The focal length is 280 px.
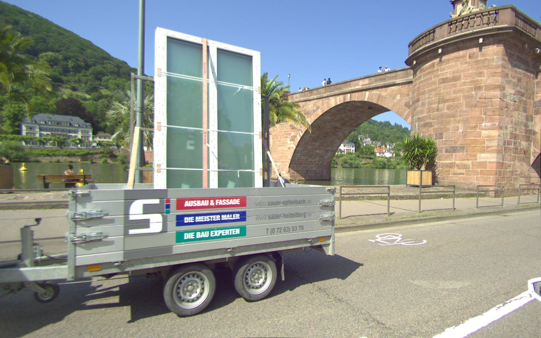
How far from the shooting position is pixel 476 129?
49.5 feet

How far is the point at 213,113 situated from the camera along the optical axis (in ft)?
12.8

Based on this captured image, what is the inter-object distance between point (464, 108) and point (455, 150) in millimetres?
2269

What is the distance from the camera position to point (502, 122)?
15.4 m

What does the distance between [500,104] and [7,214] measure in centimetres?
2115

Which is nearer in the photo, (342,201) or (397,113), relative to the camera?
(342,201)

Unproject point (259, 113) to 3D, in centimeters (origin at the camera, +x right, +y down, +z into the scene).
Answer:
(-20, -86, 427)

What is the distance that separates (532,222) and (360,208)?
16.4 ft

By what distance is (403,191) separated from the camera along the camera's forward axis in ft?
42.3

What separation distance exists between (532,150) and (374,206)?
1456 cm

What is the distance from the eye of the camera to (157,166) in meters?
3.63

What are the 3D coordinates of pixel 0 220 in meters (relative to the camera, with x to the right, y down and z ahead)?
(-5.65, 1.00, 5.77)

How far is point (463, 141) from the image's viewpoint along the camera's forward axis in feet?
51.6

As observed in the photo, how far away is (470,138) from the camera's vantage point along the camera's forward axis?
15.6 meters

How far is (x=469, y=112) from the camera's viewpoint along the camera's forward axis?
15.5 metres

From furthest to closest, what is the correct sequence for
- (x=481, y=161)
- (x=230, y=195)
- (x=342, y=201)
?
(x=481, y=161) → (x=342, y=201) → (x=230, y=195)

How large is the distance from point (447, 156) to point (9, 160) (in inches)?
836

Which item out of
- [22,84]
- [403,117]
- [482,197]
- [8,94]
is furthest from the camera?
[403,117]

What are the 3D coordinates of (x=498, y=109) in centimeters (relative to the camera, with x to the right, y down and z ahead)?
(1239, -323, 1523)

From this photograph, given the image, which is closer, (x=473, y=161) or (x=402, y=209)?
(x=402, y=209)

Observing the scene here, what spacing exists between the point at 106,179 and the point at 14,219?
166 inches

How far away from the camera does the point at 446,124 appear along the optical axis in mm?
16329

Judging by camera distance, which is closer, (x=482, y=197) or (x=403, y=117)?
(x=482, y=197)
